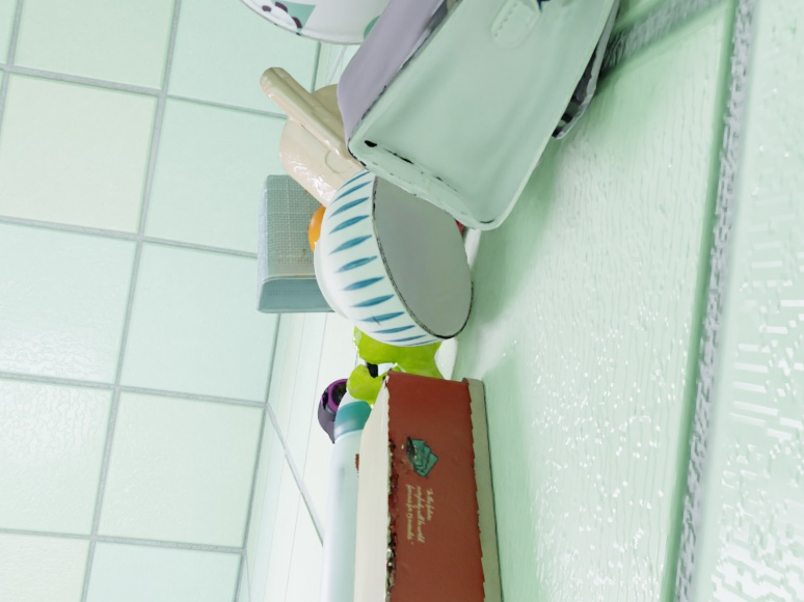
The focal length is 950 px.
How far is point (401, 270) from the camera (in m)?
0.56
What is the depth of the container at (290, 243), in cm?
89.9
